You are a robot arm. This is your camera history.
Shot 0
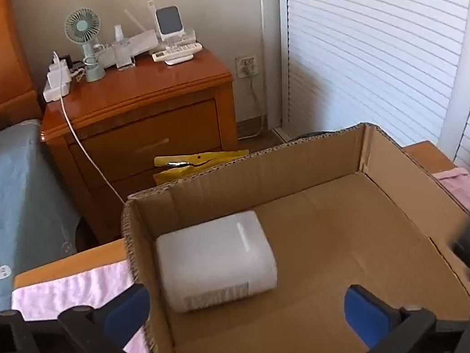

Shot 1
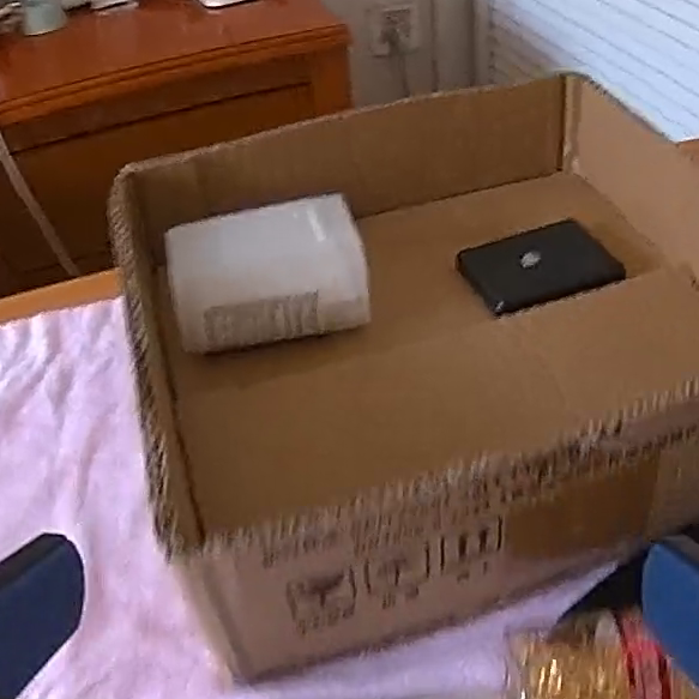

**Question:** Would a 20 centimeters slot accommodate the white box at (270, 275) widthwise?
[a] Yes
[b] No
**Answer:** a

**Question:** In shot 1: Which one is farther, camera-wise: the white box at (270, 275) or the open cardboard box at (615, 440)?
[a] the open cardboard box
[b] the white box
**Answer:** b

